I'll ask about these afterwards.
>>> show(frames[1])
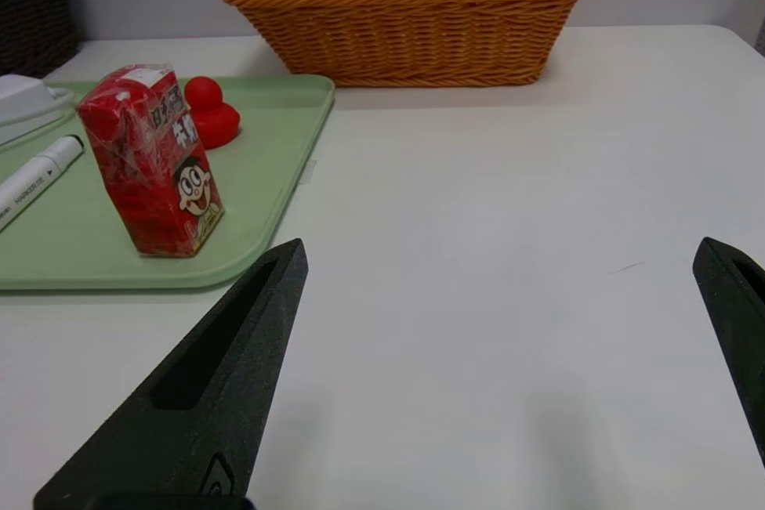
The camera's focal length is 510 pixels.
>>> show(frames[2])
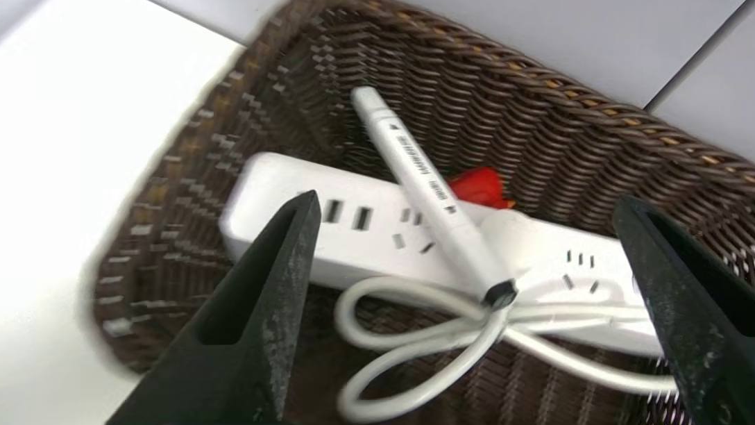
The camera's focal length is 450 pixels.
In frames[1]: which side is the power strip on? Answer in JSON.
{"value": "left"}
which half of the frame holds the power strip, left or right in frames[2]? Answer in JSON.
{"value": "right"}
